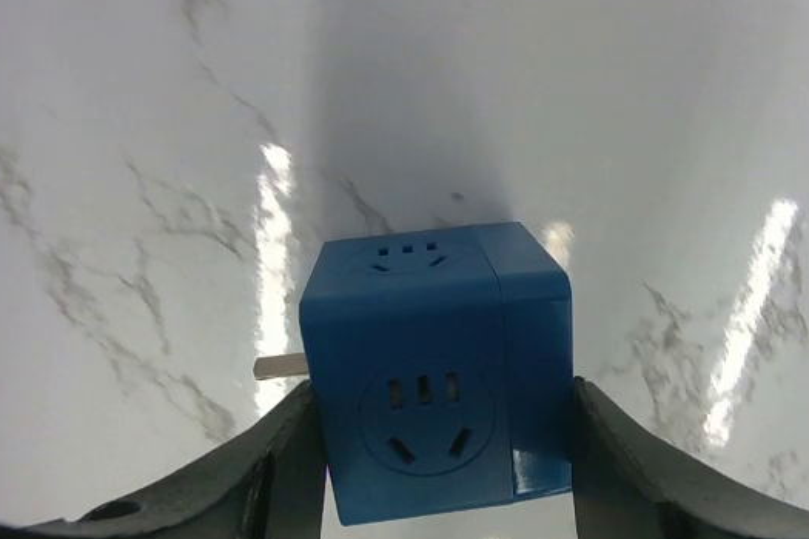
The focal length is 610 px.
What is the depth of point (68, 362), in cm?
18.5
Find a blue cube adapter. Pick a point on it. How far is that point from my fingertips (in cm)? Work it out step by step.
Where the fingertips would meet: at (453, 393), depth ≈ 14.9 cm
Blue cube adapter: at (436, 331), depth ≈ 12.6 cm
Forward = object depth - fingertip depth = 12.6 - 14.9 = -2.3 cm
Right of the fingertips ≈ -0.3 cm
Down from the fingertips ≈ -1.6 cm
Total distance = √(forward² + right² + down²) = √((-2.3)² + (-0.3)² + (-1.6)²) = 2.8 cm
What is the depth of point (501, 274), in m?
0.130
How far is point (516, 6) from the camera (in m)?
0.161
